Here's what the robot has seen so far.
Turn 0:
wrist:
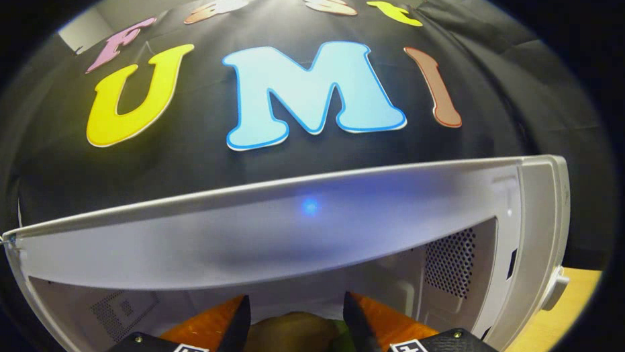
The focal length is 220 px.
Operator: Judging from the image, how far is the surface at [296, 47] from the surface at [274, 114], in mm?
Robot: 232 mm
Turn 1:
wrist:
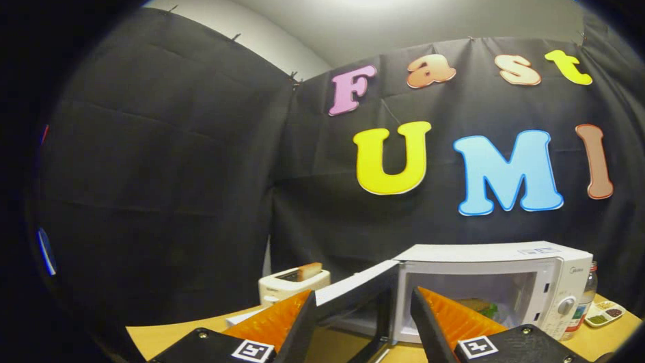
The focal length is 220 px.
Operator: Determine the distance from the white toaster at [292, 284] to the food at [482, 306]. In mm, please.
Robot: 450 mm
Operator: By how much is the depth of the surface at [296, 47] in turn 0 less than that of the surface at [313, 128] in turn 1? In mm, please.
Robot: 644 mm
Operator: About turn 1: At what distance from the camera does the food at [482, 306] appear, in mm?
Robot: 334 mm
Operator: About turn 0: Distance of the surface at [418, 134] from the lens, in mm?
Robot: 438 mm
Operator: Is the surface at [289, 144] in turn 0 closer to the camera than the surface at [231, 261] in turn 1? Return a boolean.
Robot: true
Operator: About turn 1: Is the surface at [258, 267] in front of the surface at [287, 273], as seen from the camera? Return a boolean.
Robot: false
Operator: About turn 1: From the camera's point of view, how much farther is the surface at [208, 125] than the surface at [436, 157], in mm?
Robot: 199 mm
